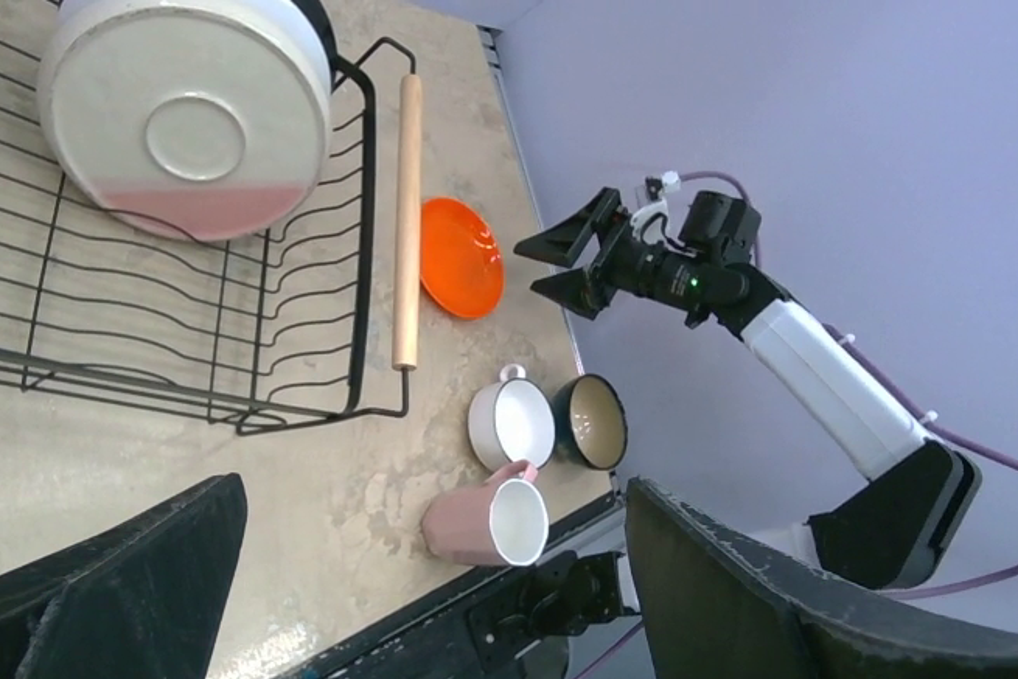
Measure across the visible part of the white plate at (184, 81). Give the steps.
Physical span ≈ 20.1 cm
Edges: (41, 120), (330, 120)
Span in the image = 330 − 41 = 289 px
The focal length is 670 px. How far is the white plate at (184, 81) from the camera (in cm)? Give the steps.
Depth = focal length × physical span ÷ span in the image = 670 × 20.1 ÷ 289 = 46.6 cm
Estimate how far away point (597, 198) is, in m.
0.729
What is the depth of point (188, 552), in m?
0.117
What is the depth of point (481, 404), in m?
0.758
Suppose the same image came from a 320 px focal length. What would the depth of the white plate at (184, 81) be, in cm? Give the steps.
Depth = focal length × physical span ÷ span in the image = 320 × 20.1 ÷ 289 = 22.3 cm
